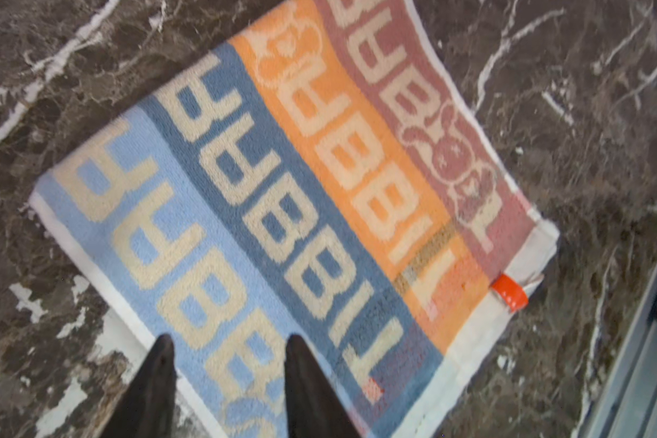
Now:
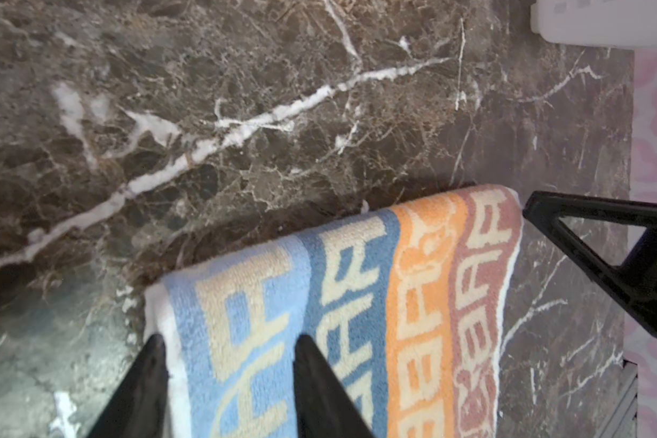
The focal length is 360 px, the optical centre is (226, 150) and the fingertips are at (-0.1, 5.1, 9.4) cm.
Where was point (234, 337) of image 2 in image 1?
[94, 190]
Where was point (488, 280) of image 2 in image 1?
[399, 42]
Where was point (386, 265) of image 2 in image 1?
[244, 84]
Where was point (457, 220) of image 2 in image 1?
[305, 12]
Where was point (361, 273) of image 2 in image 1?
[217, 102]
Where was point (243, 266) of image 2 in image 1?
[87, 144]
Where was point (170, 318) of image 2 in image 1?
[37, 198]
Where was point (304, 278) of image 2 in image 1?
[149, 128]
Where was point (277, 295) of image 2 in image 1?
[124, 149]
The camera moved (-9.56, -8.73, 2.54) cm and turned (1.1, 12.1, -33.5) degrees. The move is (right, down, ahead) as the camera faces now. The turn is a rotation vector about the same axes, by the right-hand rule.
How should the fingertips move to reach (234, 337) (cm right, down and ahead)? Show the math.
In image 1: (94, 190)
Lens distortion: small
Without the rotation = (94, 190) rotated by (-1.1, -12.1, 33.5) degrees = (1, 90)
Parallax in y = 90 - 337 = -247 px
Pixels from centre = 90 - 150 = -60 px
Depth = (focal length * move down - pixels from centre * move ahead) / parallax = (360 * (-8.73) - (-60) * 2.54) / (-247) = (-3142.8 - (-152.4)) / (-247) = -2990.4 / (-247) = 12.1 cm
Right of the camera ≈ 0.3 cm
Down from the camera ≈ 5.9 cm
Offset = (right, down, depth) - fingertips = (0.3, 5.9, 12.1) - (-0.1, 5.1, 9.4) = (0.4, 0.8, 2.7) cm
Is that point where the fingertips would close? no
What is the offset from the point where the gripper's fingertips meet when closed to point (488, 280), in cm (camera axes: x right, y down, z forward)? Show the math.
In image 1: (399, 42)
Lens distortion: small
Without the rotation = (399, 42) rotated by (-1.1, -12.1, 33.5) degrees = (342, 141)
Parallax in x = 342 - 488 = -146 px
Pixels from centre = 342 - 226 = 116 px
Depth = (focal length * move right - pixels from centre * move ahead) / parallax = (360 * (-9.56) - 116 * 2.54) / (-146) = (-3441.6 - 294.64) / (-146) = -3736.24 / (-146) = 25.6 cm
Right of the camera ≈ 18.7 cm
Down from the camera ≈ 8.7 cm
Offset = (right, down, depth) - fingertips = (18.7, 8.7, 25.6) - (-0.1, 5.1, 9.4) = (18.8, 3.6, 16.2) cm
Is that point where the fingertips would close? no
